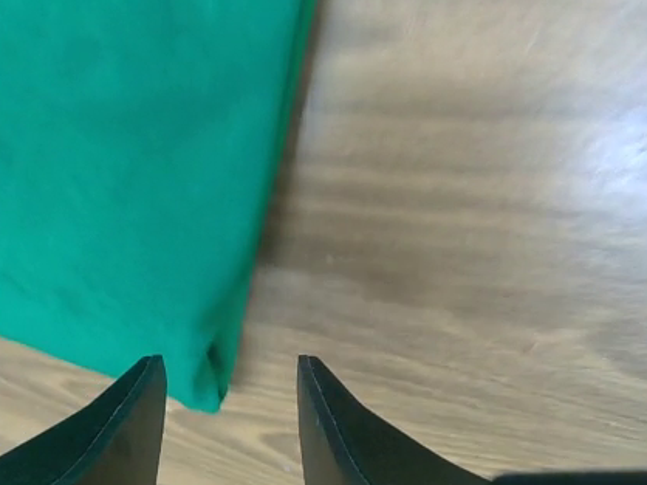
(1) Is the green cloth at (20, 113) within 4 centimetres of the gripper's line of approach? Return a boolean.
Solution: false
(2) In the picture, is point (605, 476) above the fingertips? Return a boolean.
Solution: False.
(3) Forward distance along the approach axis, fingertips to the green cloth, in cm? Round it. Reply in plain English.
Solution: About 6 centimetres.
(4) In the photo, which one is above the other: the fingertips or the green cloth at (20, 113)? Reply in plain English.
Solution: In the photo, the green cloth at (20, 113) is above the fingertips.
